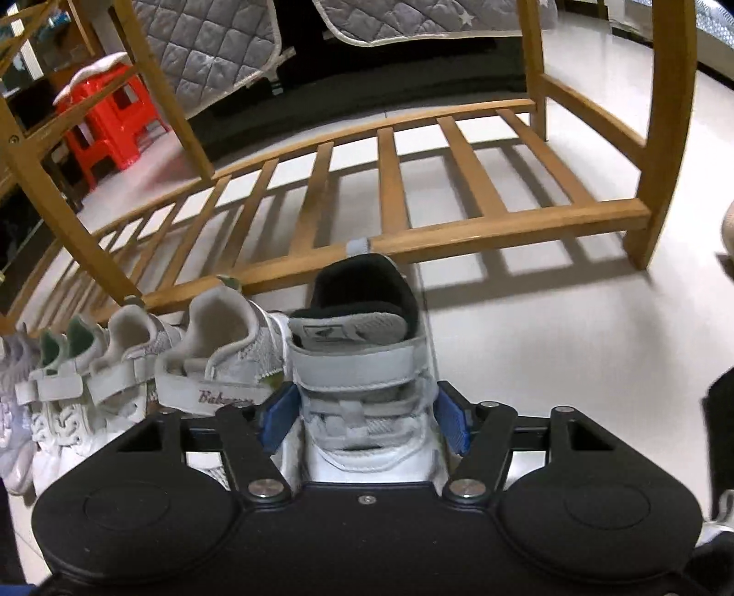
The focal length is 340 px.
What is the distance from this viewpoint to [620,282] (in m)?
0.199

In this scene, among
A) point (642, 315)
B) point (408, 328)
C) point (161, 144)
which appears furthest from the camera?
point (161, 144)

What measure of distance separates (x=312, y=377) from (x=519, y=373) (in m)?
0.126

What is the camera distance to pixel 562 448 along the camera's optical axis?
0.064m

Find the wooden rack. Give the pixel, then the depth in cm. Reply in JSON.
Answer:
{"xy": [505, 225], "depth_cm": 18.8}

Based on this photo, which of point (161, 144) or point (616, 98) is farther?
point (161, 144)

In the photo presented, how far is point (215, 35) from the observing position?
1.206ft

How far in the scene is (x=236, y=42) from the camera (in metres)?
0.385

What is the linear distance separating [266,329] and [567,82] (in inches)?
26.99

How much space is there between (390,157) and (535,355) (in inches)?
8.21

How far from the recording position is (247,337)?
17.2 centimetres

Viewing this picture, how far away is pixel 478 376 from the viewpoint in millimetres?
192

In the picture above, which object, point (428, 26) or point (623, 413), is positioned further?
point (428, 26)

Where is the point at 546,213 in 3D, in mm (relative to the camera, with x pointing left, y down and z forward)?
(-110, -58, 185)

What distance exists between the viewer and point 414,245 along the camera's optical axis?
0.648ft

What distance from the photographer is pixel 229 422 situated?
0.276 ft

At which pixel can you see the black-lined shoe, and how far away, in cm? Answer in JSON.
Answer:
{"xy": [363, 362], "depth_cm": 12.1}

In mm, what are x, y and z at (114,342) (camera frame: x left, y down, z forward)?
(188, 26, 203)

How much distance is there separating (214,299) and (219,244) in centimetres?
20.8
